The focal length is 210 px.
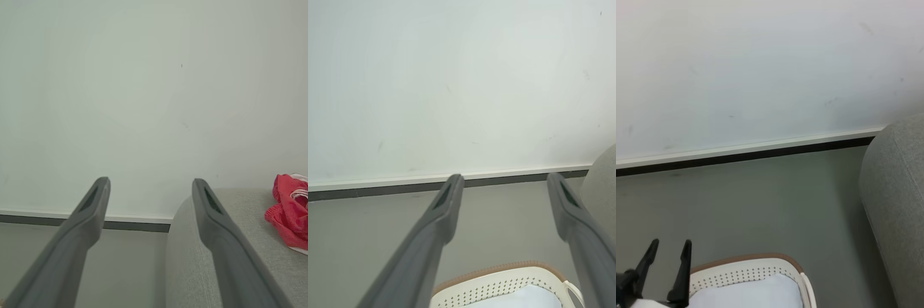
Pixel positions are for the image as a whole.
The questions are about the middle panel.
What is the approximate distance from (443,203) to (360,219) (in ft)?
2.35

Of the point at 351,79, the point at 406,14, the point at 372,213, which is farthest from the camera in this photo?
the point at 372,213

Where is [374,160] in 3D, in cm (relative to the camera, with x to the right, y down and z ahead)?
(-27.3, 2.2, 71.9)

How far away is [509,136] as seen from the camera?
0.72 meters

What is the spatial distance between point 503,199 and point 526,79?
432mm

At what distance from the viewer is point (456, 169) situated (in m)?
0.78

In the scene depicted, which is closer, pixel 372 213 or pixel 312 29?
pixel 312 29

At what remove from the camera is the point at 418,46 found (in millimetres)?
549

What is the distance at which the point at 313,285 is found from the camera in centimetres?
54.8

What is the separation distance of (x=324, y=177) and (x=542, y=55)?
0.77 m

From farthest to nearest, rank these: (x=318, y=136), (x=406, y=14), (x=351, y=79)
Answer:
(x=318, y=136)
(x=351, y=79)
(x=406, y=14)

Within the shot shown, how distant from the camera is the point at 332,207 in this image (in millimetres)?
753

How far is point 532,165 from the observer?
80.7 cm

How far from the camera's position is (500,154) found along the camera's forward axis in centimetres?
76.0

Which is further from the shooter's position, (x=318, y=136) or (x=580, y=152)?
(x=580, y=152)

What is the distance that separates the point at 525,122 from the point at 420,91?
342mm

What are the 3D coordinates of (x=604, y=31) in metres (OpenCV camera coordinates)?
(0.411, -0.362, 0.548)

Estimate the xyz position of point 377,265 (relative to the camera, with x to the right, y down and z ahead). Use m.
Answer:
(-0.226, 0.298, 0.587)

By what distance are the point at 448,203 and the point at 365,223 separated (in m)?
0.70

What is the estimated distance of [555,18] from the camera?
52.7cm

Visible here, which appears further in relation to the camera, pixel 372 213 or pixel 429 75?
pixel 372 213

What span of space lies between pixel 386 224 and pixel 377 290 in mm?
698

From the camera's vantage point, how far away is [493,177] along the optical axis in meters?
0.80
